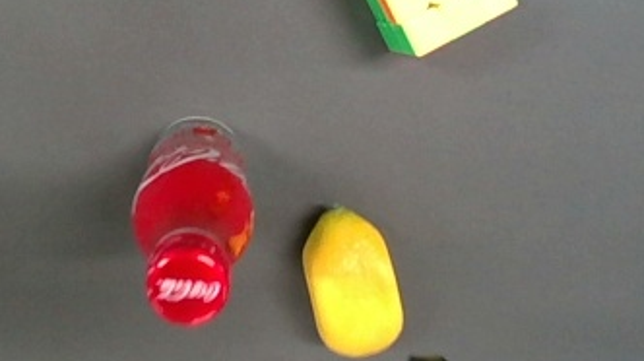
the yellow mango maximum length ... 83 millimeters
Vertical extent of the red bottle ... 184 millimeters
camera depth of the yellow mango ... 395 millimeters
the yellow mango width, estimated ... 46 millimeters
